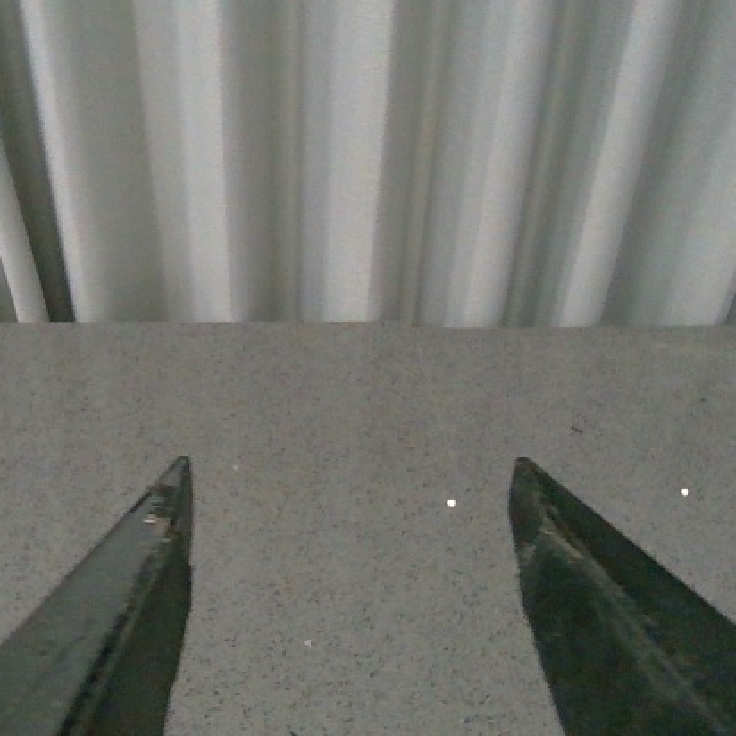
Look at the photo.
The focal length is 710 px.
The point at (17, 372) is 0.0 cm above the tabletop.
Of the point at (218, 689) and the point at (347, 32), the point at (347, 32) is higher.
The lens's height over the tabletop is 35.2 cm.
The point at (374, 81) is 22.4 cm above the tabletop.
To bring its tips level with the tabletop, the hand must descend 28.2 cm.
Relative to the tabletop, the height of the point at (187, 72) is 22.9 cm.
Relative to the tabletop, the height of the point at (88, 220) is 10.4 cm.
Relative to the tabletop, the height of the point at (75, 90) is 21.9 cm.
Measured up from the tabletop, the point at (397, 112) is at 19.5 cm.
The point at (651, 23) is 26.9 cm above the tabletop.
